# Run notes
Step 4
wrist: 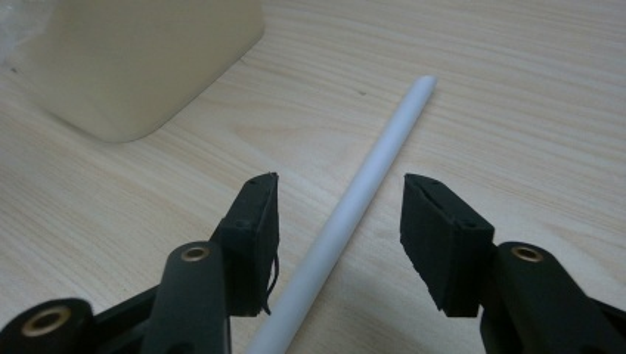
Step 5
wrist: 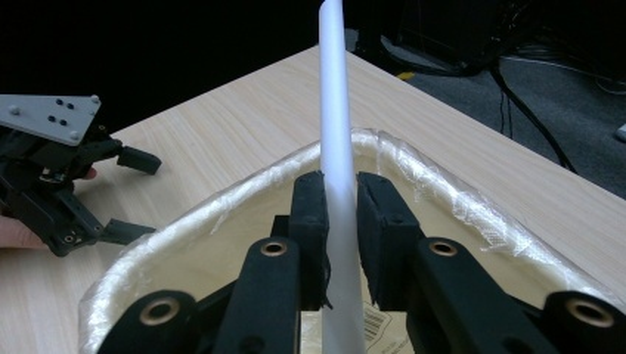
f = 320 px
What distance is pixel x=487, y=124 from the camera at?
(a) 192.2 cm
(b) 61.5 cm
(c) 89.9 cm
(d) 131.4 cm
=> d
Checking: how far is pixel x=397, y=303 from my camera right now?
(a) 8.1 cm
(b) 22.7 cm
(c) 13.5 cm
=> a
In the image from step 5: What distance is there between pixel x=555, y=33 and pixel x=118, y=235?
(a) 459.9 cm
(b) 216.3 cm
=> b
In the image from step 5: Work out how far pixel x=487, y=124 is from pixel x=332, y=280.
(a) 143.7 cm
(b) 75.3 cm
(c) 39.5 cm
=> a
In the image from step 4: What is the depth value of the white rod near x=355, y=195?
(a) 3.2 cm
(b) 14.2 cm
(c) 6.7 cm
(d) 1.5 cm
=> b
